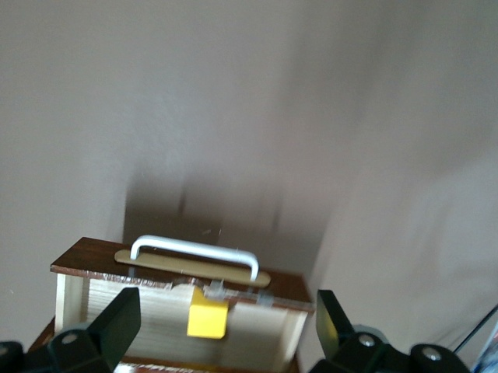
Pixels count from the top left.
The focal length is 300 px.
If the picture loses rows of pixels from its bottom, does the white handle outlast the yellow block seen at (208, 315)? yes
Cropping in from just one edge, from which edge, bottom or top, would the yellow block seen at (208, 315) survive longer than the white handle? top
